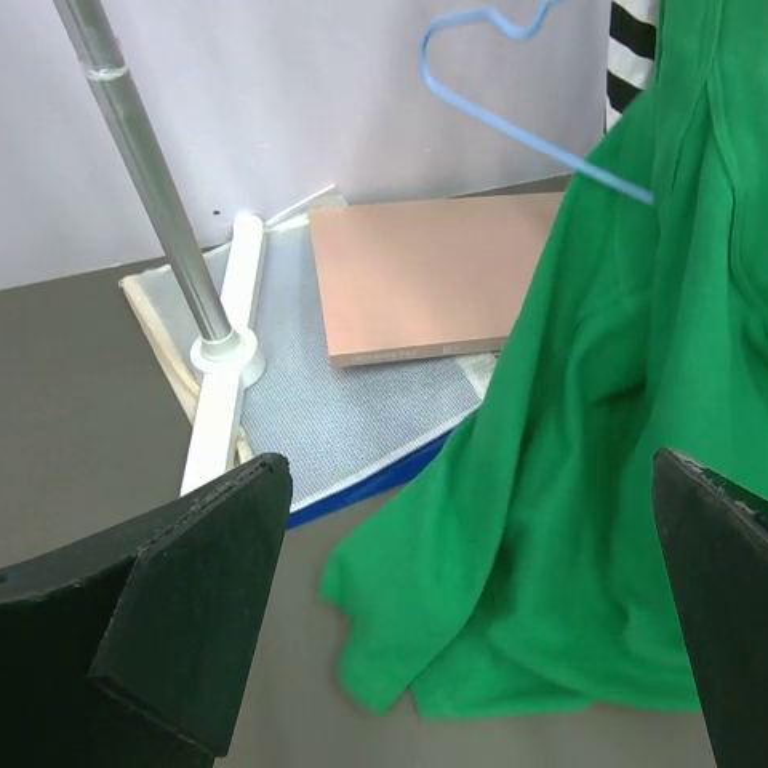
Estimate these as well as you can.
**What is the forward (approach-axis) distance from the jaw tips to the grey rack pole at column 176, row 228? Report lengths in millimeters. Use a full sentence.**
The approach depth from the fingertips to the grey rack pole at column 176, row 228 is about 271 millimeters.

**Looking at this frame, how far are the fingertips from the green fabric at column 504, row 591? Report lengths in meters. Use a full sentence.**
The green fabric at column 504, row 591 is located 0.245 meters from the end effector's fingertips.

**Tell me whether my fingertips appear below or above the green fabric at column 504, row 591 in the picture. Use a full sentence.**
The fingertips appear above the green fabric at column 504, row 591 in the picture.

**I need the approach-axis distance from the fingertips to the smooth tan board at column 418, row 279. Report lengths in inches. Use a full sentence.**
Measured along the approach axis, the fingertips are short of the smooth tan board at column 418, row 279 by 14.2 inches.

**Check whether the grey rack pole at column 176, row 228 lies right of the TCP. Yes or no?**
No.

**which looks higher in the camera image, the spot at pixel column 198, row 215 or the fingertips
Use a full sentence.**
In the camera image, the spot at pixel column 198, row 215 appears higher than the fingertips.

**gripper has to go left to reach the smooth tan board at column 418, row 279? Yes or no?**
Yes.

